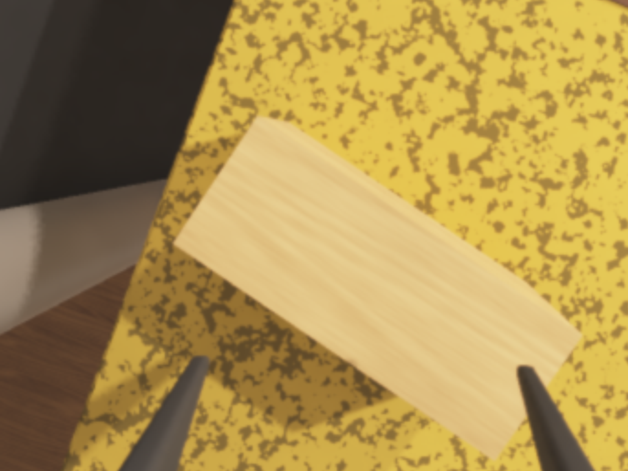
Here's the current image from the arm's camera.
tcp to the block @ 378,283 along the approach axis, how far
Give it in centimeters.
4.2 centimeters
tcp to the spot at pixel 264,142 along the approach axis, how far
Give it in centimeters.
5.8 centimeters
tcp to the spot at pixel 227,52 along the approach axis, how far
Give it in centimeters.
13.8 centimeters
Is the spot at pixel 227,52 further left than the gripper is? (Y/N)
Y
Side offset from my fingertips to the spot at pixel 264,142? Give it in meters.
0.032 meters to the left
